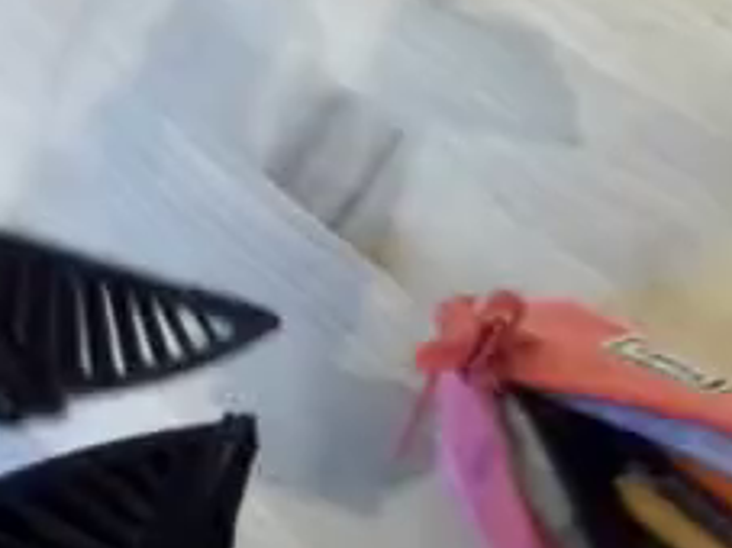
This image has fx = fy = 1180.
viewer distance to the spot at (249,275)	0.46 m
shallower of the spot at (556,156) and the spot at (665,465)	the spot at (665,465)
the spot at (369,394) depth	0.42 m
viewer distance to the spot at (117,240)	0.49 m
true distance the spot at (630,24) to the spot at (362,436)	0.18 m
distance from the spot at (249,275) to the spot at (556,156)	0.13 m
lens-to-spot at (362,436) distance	0.42 m
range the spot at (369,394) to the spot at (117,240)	0.14 m
